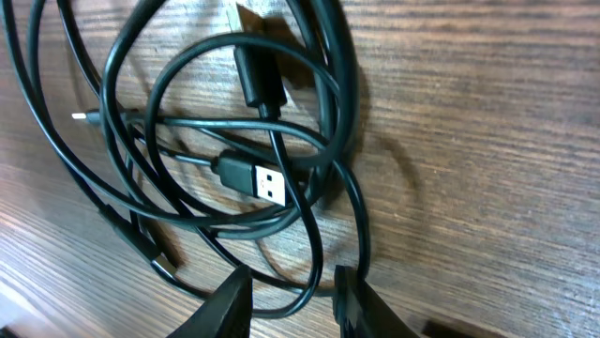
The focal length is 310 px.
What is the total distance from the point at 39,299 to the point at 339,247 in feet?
1.09

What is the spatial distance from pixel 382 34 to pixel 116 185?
15.0 centimetres

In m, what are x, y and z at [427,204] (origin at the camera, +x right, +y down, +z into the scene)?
(0.039, 0.011, 0.090)

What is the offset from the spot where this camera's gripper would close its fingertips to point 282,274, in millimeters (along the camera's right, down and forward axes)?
(-6, 10, 33)

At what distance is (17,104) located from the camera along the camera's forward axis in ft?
0.59

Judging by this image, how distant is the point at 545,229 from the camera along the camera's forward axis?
7.9 centimetres

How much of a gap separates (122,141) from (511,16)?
0.422 feet

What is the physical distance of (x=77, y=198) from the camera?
0.19m

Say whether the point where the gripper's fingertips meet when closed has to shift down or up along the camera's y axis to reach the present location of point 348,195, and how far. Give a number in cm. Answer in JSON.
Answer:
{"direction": "up", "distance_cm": 2.6}

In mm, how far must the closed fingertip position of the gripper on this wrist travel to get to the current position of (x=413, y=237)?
39

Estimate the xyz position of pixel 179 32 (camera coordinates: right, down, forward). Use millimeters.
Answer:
(-42, -49, 109)

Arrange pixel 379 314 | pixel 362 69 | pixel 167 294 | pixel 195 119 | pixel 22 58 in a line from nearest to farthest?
pixel 379 314
pixel 362 69
pixel 195 119
pixel 22 58
pixel 167 294

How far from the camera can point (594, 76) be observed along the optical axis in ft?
0.21

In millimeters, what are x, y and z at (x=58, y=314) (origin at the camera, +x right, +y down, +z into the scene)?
(-221, 135, 279)

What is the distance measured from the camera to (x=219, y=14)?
0.326 feet

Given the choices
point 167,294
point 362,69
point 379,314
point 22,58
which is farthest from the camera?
point 167,294

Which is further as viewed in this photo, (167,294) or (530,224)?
(167,294)

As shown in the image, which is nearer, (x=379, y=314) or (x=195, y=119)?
(x=379, y=314)

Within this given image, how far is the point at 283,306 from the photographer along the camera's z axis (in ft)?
0.44

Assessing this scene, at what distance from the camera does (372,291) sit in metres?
0.07

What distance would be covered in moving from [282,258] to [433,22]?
97 mm

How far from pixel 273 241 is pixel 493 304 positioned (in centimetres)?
7.7

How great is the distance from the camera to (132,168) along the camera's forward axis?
147mm

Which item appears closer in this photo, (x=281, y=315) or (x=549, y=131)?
(x=549, y=131)

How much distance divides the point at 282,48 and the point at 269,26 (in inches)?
0.61

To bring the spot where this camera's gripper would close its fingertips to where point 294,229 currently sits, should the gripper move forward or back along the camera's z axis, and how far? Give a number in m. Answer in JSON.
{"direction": "forward", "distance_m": 0.022}

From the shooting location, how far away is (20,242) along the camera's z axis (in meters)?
0.26
